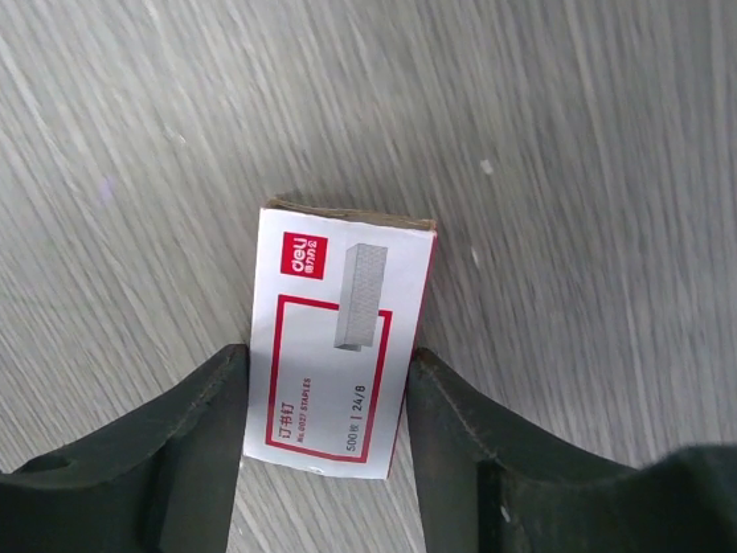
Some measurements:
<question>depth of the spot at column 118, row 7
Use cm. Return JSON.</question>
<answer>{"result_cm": 12.1}</answer>
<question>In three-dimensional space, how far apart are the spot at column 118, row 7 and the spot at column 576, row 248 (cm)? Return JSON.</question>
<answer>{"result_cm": 11.6}</answer>
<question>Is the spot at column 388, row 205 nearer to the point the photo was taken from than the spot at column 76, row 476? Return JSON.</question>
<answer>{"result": false}</answer>
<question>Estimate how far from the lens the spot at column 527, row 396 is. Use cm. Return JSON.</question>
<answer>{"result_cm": 15.3}</answer>
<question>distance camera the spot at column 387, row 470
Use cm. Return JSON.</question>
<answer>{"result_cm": 14.5}</answer>
